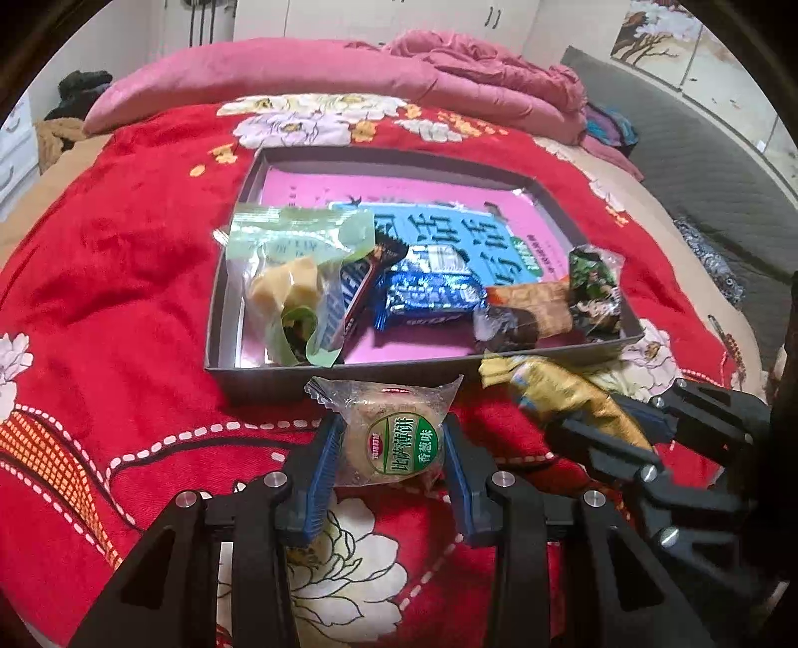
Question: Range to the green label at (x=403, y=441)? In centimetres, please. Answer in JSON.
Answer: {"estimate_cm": 10}

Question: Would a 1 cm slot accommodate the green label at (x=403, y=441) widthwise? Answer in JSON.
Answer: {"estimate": false}

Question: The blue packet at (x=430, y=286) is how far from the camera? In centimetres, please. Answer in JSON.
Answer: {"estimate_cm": 17}

